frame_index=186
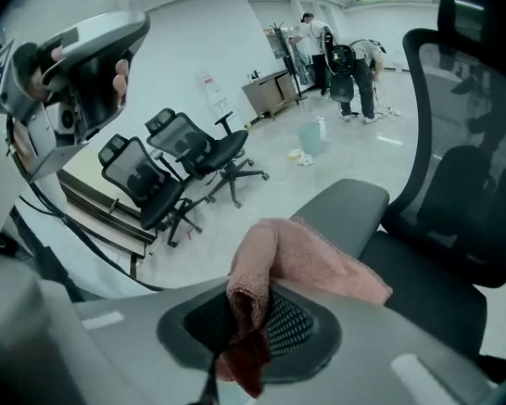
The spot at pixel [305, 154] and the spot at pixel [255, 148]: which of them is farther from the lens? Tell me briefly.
The spot at pixel [255, 148].
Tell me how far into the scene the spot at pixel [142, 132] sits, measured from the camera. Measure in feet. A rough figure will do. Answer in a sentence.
The depth is 6 feet.
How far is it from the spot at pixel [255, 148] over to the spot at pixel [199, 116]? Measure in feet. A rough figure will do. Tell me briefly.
Estimated: 4 feet.
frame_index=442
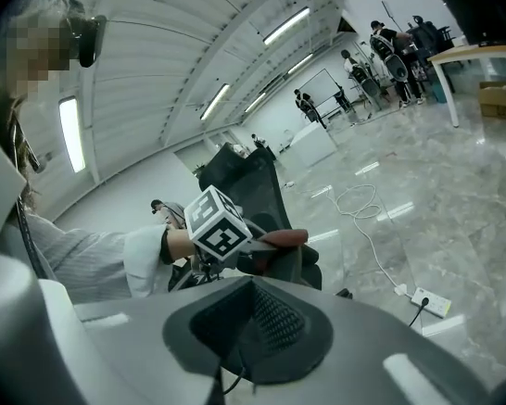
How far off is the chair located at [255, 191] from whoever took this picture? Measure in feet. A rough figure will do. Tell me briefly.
Looks like 2 feet.
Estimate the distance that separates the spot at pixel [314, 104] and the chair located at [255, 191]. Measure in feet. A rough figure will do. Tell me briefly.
Approximately 17 feet.
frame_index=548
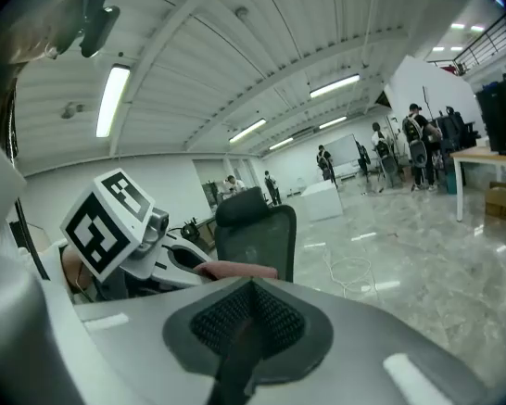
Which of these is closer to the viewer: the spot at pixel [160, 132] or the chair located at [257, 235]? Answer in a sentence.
It's the chair located at [257, 235].
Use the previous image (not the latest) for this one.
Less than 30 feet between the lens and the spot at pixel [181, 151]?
Yes.
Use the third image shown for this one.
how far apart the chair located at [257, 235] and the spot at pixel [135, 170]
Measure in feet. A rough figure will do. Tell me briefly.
~11 feet
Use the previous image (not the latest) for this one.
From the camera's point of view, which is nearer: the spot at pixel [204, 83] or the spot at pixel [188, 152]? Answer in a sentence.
The nearer one is the spot at pixel [204, 83].
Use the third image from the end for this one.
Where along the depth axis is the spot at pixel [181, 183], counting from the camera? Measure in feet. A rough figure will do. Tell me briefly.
4 feet.
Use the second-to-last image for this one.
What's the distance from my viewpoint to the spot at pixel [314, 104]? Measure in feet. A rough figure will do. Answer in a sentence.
I'd say 13 feet.
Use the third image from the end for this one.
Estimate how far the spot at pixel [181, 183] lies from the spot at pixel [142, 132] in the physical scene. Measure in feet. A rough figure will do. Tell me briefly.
Roughly 5 feet in a straight line.
